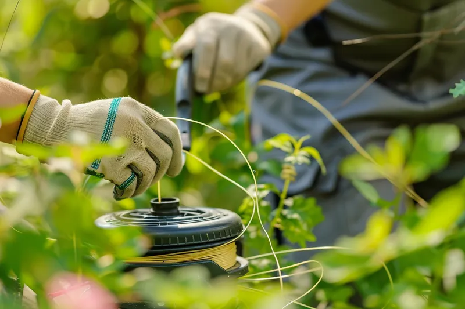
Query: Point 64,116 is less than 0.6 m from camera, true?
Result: Nope.
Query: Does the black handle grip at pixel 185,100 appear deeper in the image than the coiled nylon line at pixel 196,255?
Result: Yep.
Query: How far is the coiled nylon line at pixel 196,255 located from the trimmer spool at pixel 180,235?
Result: Around 0.030 m.
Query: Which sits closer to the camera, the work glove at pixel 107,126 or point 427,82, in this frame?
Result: The work glove at pixel 107,126.
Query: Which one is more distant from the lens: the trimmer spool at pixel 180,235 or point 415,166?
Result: The trimmer spool at pixel 180,235.
